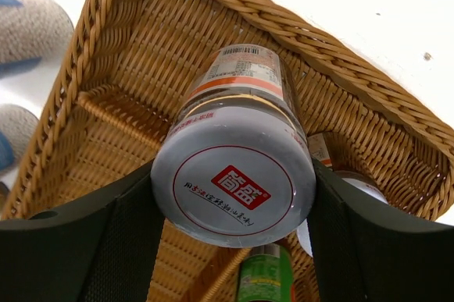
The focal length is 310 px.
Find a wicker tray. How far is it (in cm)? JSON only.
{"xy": [160, 9], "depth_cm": 24.2}
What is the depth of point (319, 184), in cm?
10.9
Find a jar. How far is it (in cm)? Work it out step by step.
Location: (233, 178)
Edge pixels: (152, 167), (303, 131)
Span in the image = sqrt((303 - 152)^2 + (167 - 131)^2) = 155 px
Real span: about 5.9 cm
Depth = focal length * real span / span in the image = 310 * 5.9 / 155 = 11.8 cm
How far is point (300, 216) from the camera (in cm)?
11.8
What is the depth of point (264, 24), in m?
0.19
